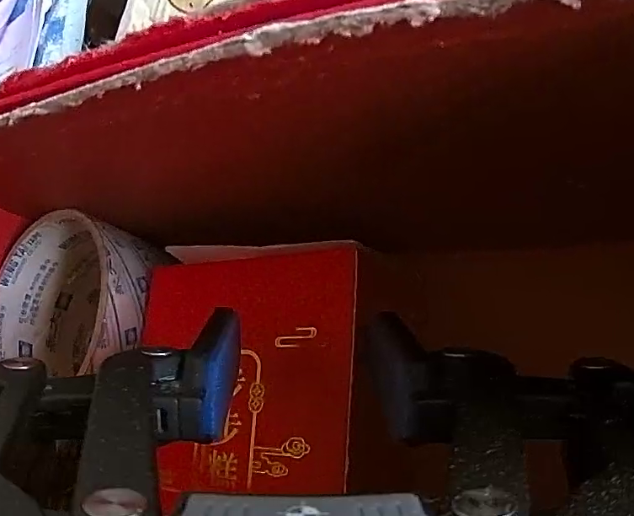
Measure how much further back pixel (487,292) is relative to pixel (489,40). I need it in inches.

Subtracting the depth of pixel (489,40) from that of pixel (487,292) gives 4.3 inches.

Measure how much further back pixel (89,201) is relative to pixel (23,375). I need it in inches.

Subtracting the depth of pixel (23,375) from that of pixel (89,201) gives 4.7 inches.

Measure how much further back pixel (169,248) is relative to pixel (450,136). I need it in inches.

Subtracting the depth of pixel (450,136) from that of pixel (169,248) gives 3.7 inches.

